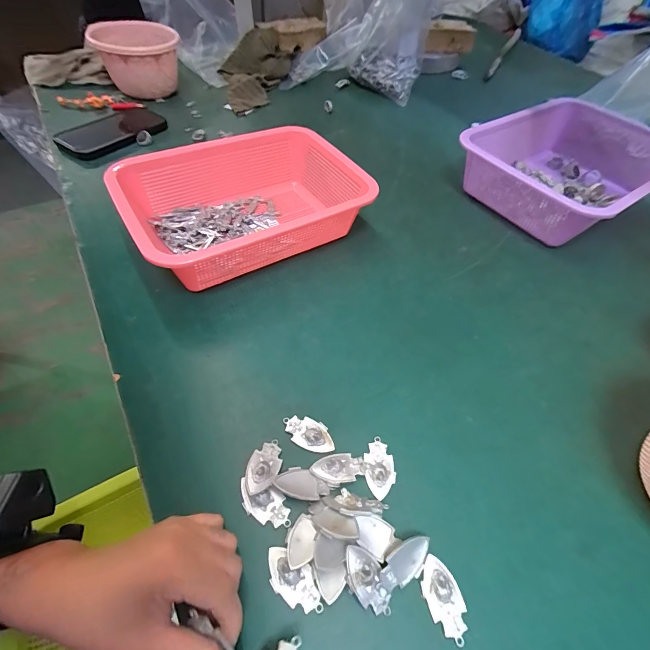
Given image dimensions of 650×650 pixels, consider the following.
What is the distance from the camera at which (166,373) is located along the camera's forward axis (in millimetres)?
318

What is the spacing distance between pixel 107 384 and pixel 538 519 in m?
1.078

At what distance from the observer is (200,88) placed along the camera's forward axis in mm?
679

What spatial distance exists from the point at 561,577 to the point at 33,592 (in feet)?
1.091

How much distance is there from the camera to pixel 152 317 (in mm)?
352

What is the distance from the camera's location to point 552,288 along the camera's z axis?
422mm

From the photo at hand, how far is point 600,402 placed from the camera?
1.083 feet

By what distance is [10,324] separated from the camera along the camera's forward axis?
44.43 inches

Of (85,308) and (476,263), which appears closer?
(476,263)

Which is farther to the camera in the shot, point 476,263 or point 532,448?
point 476,263

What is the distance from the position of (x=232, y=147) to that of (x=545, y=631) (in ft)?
1.792

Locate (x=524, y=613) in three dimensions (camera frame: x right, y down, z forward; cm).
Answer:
(13.3, 19.3, 23.1)

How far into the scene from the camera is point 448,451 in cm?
29.6

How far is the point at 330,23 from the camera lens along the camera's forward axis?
824 mm

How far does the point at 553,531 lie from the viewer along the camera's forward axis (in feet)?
0.863

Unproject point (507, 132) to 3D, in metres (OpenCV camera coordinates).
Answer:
(0.278, -0.292, 0.523)

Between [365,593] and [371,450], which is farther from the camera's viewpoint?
[371,450]

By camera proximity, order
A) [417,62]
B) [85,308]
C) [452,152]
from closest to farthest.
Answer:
[452,152], [417,62], [85,308]

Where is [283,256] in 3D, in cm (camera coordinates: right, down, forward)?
(-5.0, -8.4, 42.1)

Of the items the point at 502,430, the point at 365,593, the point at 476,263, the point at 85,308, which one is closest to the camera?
the point at 365,593

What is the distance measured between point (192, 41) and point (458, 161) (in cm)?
60.4

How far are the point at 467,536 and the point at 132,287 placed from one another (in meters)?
0.387

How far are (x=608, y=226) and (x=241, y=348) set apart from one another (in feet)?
1.822
